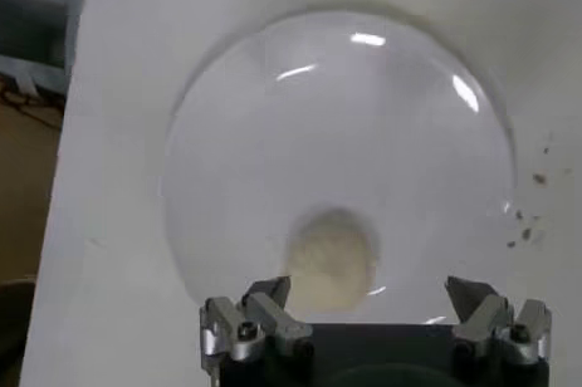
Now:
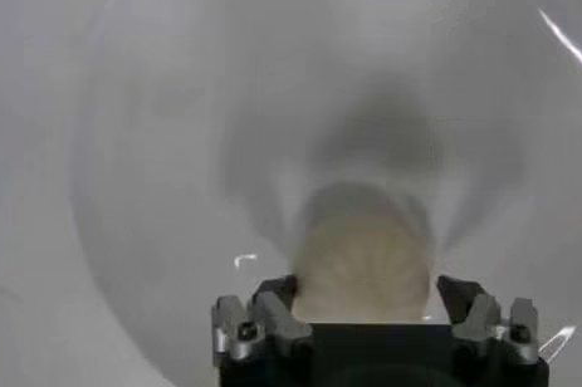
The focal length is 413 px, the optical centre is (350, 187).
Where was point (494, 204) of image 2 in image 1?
[422, 230]
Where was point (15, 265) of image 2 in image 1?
[109, 229]
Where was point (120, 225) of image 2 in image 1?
[182, 213]
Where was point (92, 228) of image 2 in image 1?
[166, 212]
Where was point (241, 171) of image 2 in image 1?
[263, 188]
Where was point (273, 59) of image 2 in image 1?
[293, 121]
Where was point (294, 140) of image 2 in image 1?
[300, 173]
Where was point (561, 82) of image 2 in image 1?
[473, 159]
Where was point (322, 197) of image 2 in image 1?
[312, 212]
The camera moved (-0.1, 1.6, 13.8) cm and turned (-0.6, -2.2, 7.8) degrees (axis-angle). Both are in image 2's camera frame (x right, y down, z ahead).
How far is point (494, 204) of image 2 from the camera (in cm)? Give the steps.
Match in image 1: (422, 230)
Lens distortion: small
With the camera's turn undone = (422, 230) rotated by (0.6, 2.2, -7.8) degrees = (443, 215)
Disparity in x = 443 − 494 = -51 px
Pixels from centre = 443 − 350 = 93 px
Depth = (focal length × move right − pixels from centre × move ahead) / disparity = (413 × (-0.1) − 93 × 13.8) / (-51) = (-41.3 − 1283.4) / (-51) = -1324.7 / (-51) = 26.0 cm
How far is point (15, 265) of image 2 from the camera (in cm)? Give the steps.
Match in image 1: (109, 229)
Lens distortion: small
With the camera's turn undone = (109, 229) rotated by (0.6, 2.2, -7.8) degrees = (137, 254)
Disparity in x = 137 − 15 = 122 px
Pixels from centre = 137 − 350 = -213 px
Depth = (focal length × move right − pixels from centre × move ahead) / disparity = (413 × (-0.1) − (-213) × 13.8) / 122 = (-41.3 − (-2939.4)) / 122 = 2898.1 / 122 = 23.8 cm
